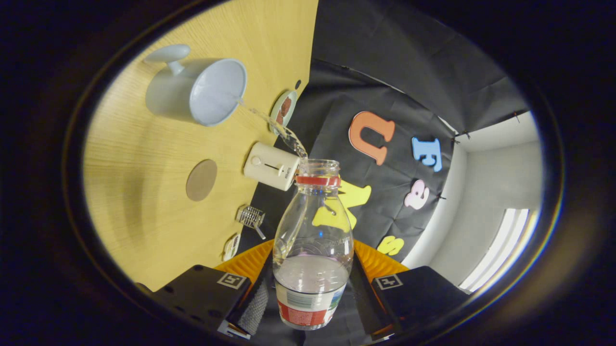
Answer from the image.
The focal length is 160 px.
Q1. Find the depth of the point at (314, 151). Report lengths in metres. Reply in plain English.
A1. From where the picture was taken, the point at (314, 151) is about 0.804 metres away.

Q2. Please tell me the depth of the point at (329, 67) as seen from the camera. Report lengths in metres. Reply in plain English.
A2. The point at (329, 67) sits 0.709 metres from the camera.

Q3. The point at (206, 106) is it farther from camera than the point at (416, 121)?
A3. No

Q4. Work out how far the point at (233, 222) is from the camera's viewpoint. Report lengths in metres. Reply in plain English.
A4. Measured from the camera, the point at (233, 222) is 0.551 metres away.

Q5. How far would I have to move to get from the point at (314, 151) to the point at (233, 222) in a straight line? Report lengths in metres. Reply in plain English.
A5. Measured point to point, the point at (314, 151) and the point at (233, 222) are 0.547 metres apart.

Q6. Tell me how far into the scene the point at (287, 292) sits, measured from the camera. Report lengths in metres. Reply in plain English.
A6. In this image, the depth of the point at (287, 292) is roughly 0.084 metres.

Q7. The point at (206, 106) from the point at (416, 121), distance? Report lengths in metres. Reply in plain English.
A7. The 3D distance between the point at (206, 106) and the point at (416, 121) comes to 1.198 metres.

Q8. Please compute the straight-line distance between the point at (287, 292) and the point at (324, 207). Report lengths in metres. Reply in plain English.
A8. In the real scene, the point at (287, 292) and the point at (324, 207) are separated by 0.079 metres, point to point.

